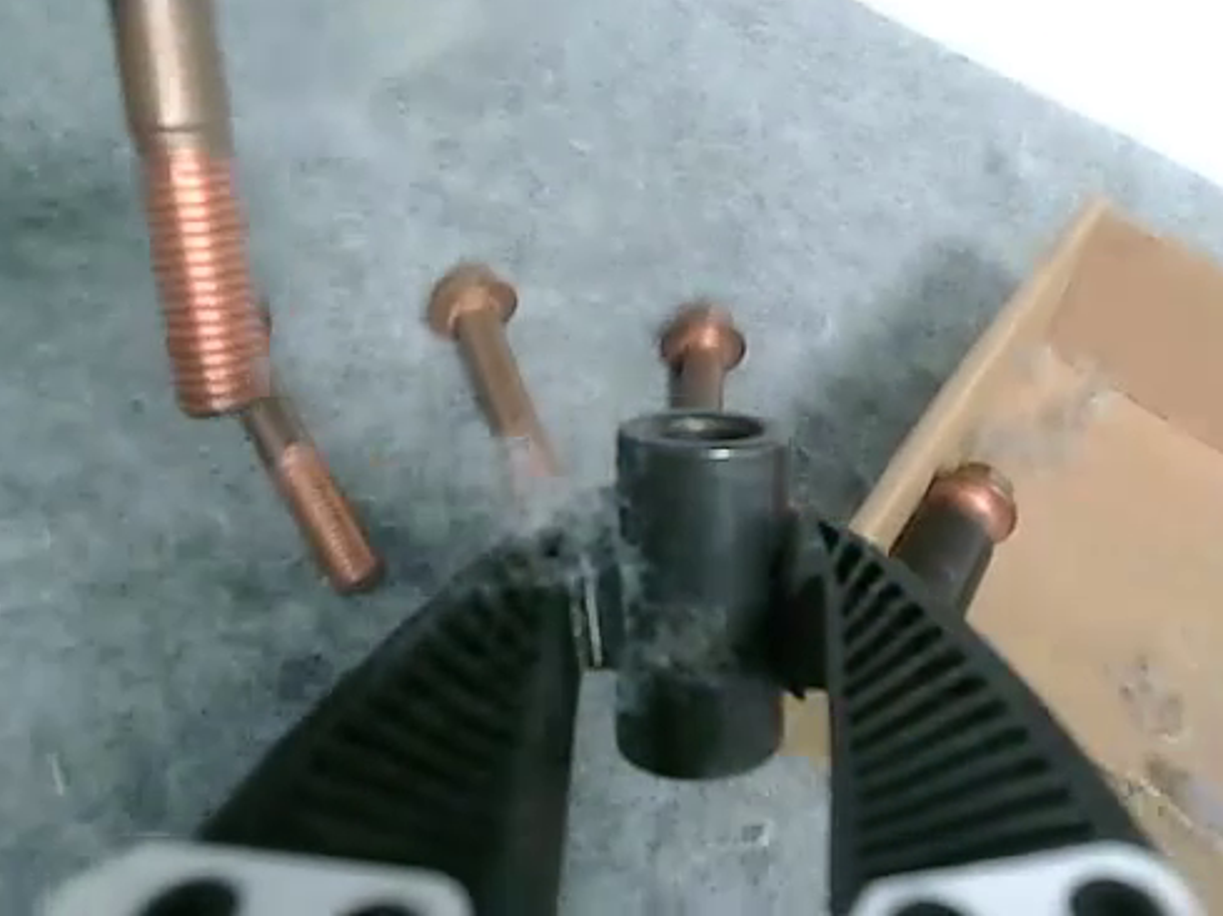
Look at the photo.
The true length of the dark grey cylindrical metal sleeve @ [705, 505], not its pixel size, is four centimetres.
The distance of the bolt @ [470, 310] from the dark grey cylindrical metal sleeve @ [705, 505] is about seventeen centimetres.
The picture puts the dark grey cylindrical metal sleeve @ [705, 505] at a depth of eleven centimetres.
